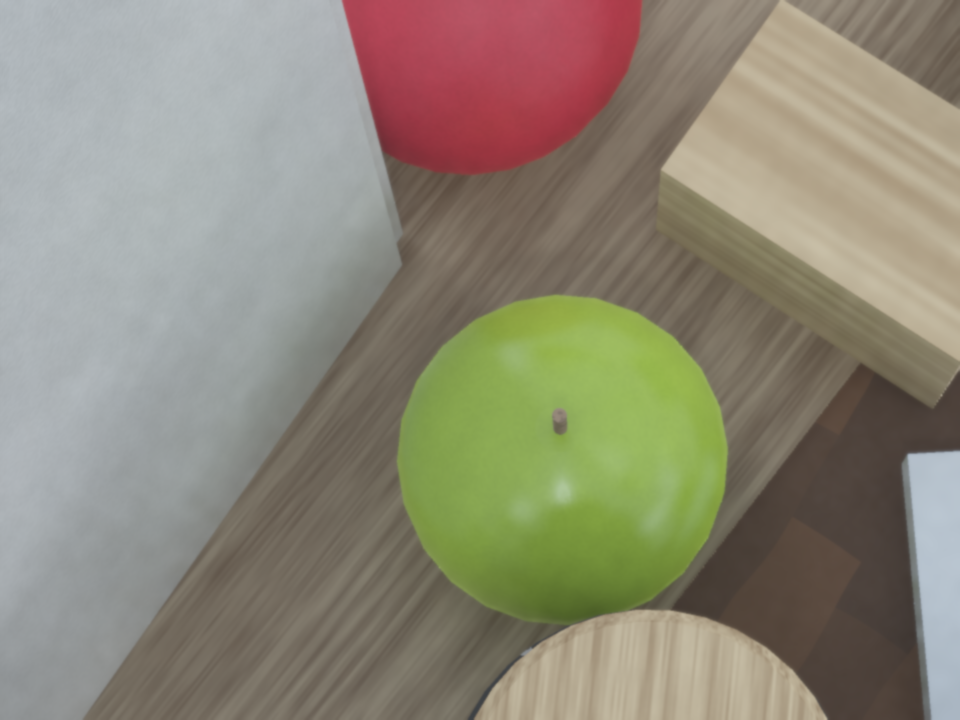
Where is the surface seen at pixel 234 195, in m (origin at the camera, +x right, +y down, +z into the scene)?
(-0.037, -0.024, 0.370)

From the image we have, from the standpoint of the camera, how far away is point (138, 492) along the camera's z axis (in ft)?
1.37

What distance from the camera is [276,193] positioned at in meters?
0.39

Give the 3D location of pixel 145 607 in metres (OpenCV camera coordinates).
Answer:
(-0.063, 0.047, 0.468)

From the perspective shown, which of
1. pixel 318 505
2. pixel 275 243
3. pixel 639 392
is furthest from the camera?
pixel 318 505

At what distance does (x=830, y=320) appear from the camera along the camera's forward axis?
1.547ft

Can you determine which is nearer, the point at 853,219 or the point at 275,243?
the point at 275,243

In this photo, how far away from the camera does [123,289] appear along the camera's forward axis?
349mm

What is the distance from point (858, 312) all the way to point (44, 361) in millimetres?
175

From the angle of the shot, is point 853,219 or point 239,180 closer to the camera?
point 239,180

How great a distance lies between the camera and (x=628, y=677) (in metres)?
0.36

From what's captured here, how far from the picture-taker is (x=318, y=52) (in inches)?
14.41

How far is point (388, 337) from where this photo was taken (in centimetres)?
48.9

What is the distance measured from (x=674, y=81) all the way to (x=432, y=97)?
0.239ft

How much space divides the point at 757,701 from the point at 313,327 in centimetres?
13.6

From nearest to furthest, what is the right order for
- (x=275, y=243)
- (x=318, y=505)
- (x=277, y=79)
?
(x=277, y=79) → (x=275, y=243) → (x=318, y=505)

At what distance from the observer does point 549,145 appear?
46.2 centimetres

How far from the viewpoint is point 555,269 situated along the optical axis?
491mm

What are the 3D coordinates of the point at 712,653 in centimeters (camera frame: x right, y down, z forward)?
(3.4, 4.2, 35.8)

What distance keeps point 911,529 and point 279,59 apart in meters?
0.18

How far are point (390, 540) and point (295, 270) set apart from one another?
0.08 metres

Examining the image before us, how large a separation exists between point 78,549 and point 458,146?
0.10 m
